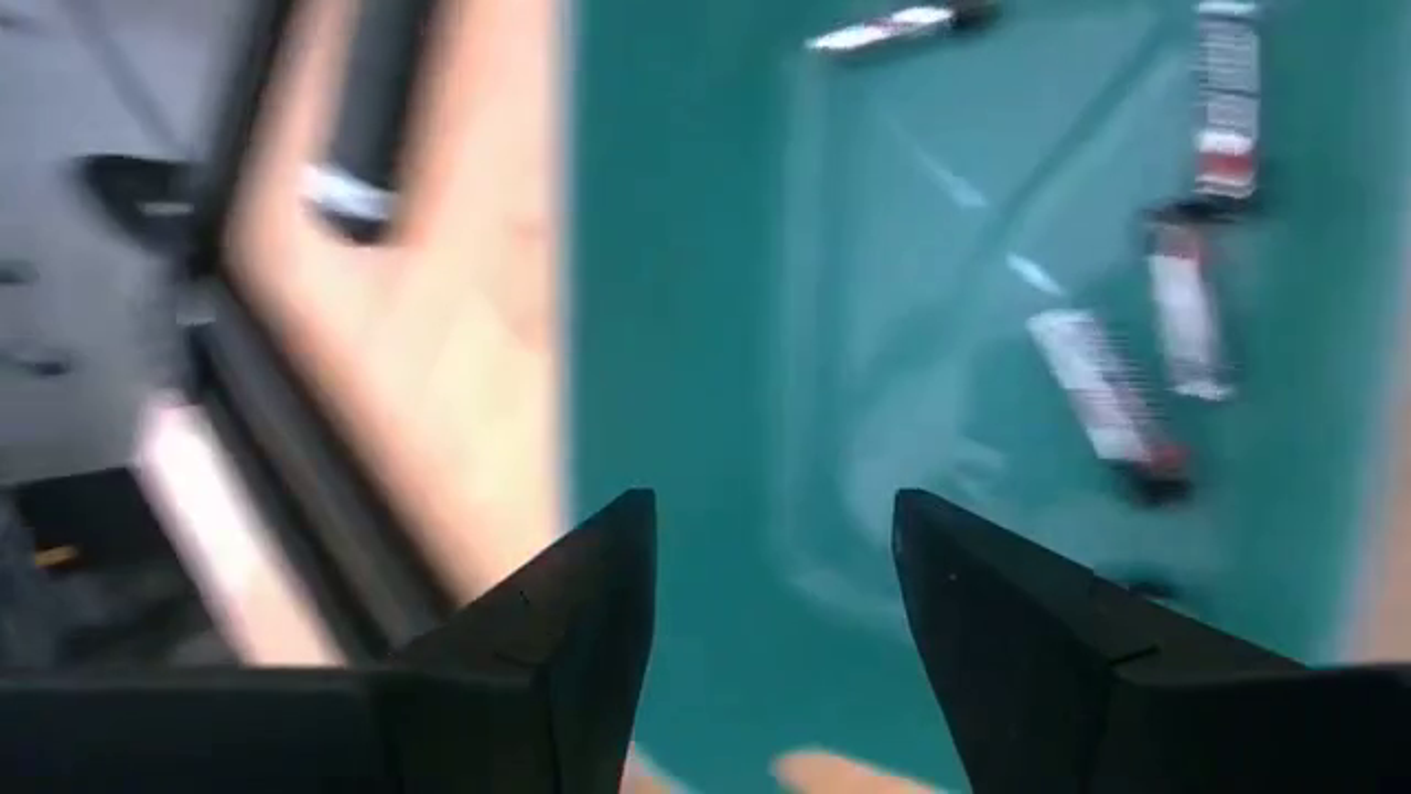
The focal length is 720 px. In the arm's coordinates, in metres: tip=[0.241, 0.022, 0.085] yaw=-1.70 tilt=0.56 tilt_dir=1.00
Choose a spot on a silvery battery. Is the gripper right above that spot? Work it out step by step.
Silvery battery: at (1222, 166)
Where the gripper would land: (926, 437)
Error right in the image ≈ 0.061 m
Error up in the image ≈ 0.063 m
Image right, in the arm's axes = (cos(yaw), sin(yaw)) = (cos(-1.70), sin(-1.70)) = (-0.129, -0.992)
Image up, in the arm's axes = (-sin(yaw), cos(yaw)) = (0.992, -0.129)
Move = error right × image right + error up × image up = 0.061 × (-0.129, -0.992) + 0.063 × (0.992, -0.129) = (0.055, -0.069) m
Target = tip + move = (0.241, 0.022) + (0.055, -0.069) = (0.296, -0.047) m
Length of the move = √(0.055² + (-0.069)²) = 0.088 m
Lined up (within 0.02 m)? 0.088 ≥ 0.02, so no
